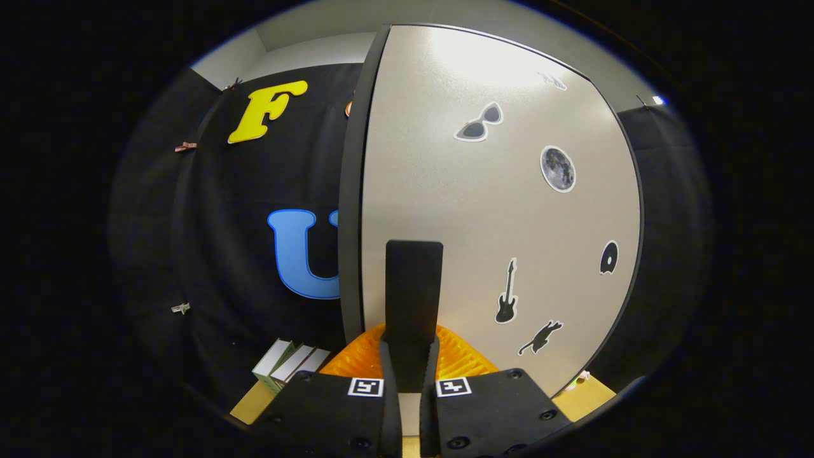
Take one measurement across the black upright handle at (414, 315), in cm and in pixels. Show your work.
Physical size ~ 2.9 cm
Opposite edges: (384, 314), (437, 317)
Apparent size = sqrt((437 - 384)**2 + (317 - 314)**2) = 53 px
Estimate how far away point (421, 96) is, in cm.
12.5
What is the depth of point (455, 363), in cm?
8.9
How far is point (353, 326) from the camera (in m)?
0.140
